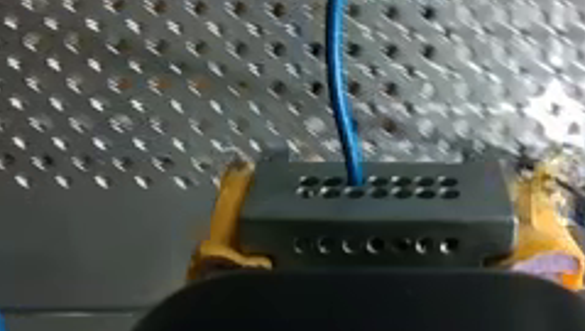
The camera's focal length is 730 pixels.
### Tell me the distance from the viewpoint to pixel (72, 182).
About 15.8 inches.

### Quick one: depth of pixel (527, 148)?
About 15.4 inches.

### Where along the depth axis is pixel (89, 219), counting from the camera?
About 15.9 inches.

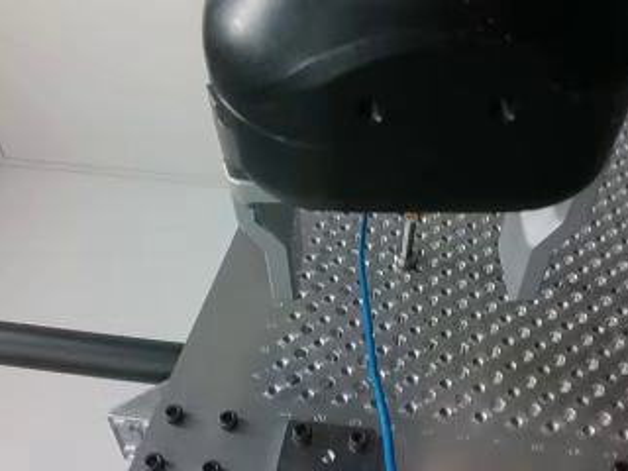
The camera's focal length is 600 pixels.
### Tell me the distance from the viewpoint to pixel (509, 444).
About 12.7 inches.

### Quick one: depth of pixel (446, 411)?
About 13.5 inches.

### Where along the depth axis is pixel (216, 432), counting from the camera?
About 13.2 inches.

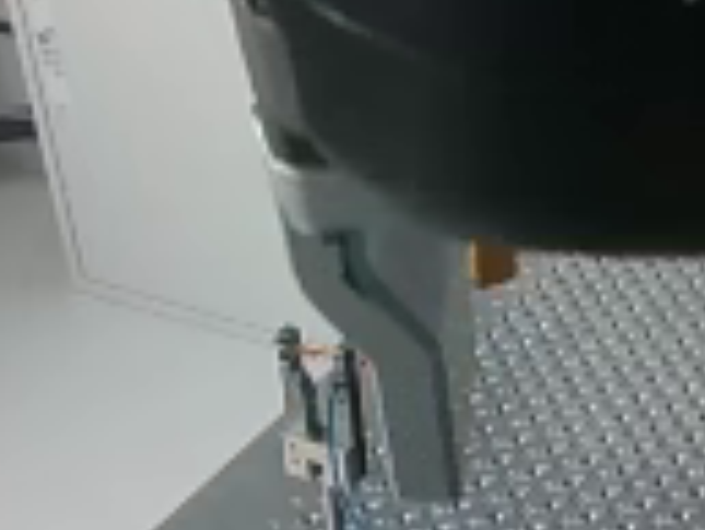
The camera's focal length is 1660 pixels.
### Tell me the distance from the viewpoint to pixel (95, 172).
About 85.9 inches.

### Quick one: depth of pixel (13, 84)?
About 99.4 inches.

### Where along the depth axis is pixel (199, 68), counting from the camera?
About 78.4 inches.

